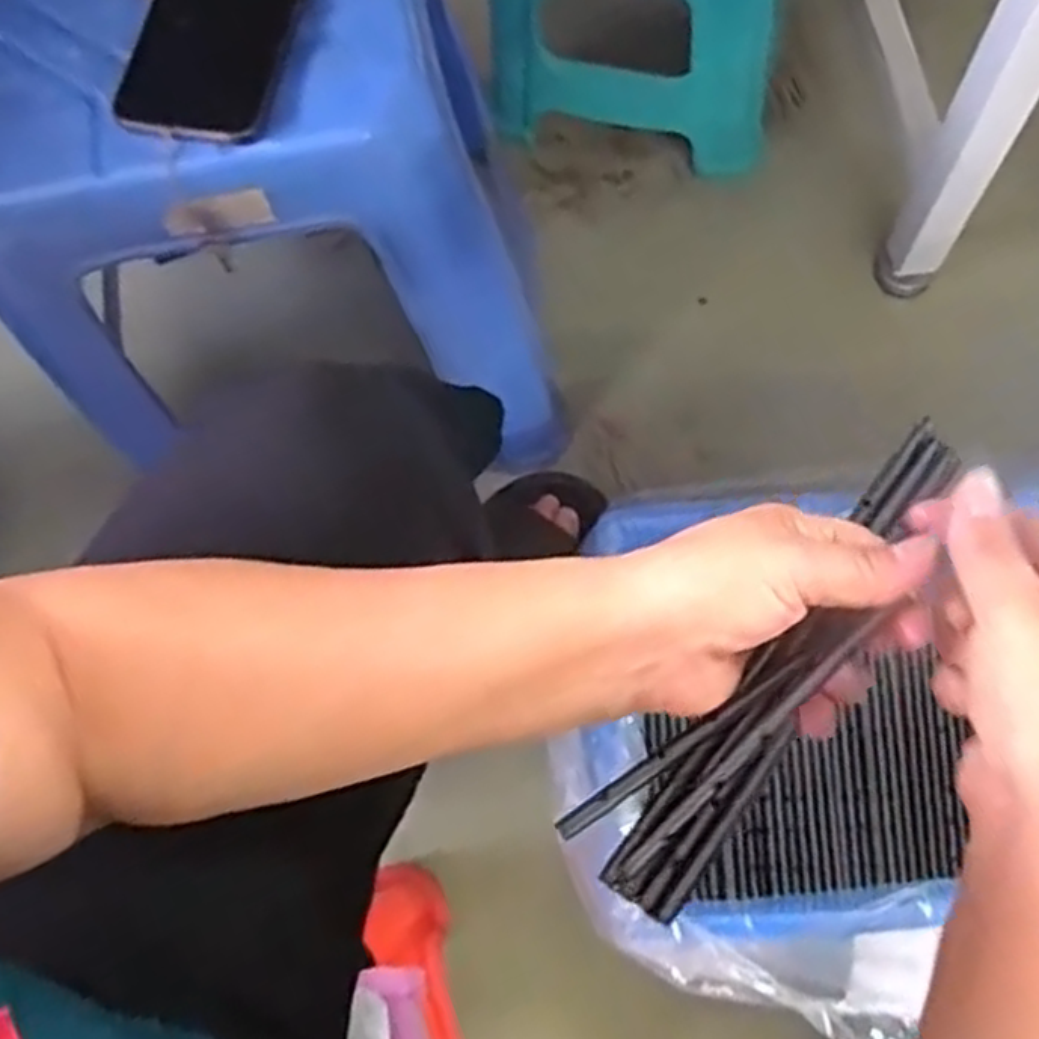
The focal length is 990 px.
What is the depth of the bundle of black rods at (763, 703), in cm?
38.8
